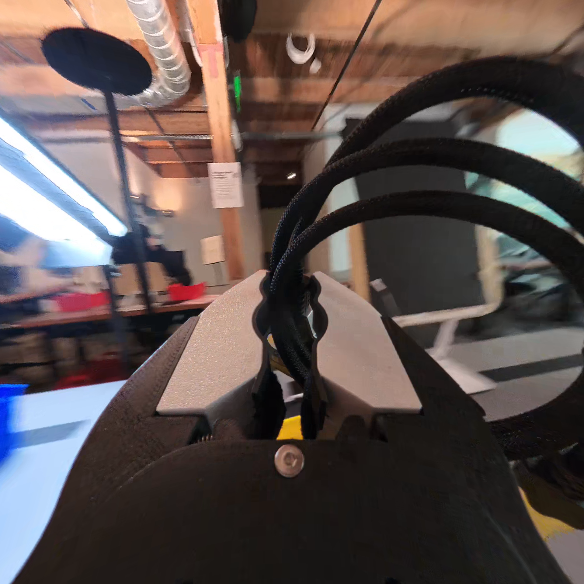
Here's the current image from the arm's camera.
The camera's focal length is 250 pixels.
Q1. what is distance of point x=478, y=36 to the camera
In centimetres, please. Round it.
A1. Roughly 275 centimetres.

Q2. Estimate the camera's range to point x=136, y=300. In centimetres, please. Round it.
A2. Roughly 179 centimetres.

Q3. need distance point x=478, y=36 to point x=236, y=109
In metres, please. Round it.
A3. Roughly 2.95 metres.

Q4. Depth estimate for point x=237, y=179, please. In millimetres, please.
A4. Roughly 2514 millimetres.

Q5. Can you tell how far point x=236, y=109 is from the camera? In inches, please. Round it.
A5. Roughly 134 inches.

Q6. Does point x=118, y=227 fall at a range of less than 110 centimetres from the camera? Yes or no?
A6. Yes.

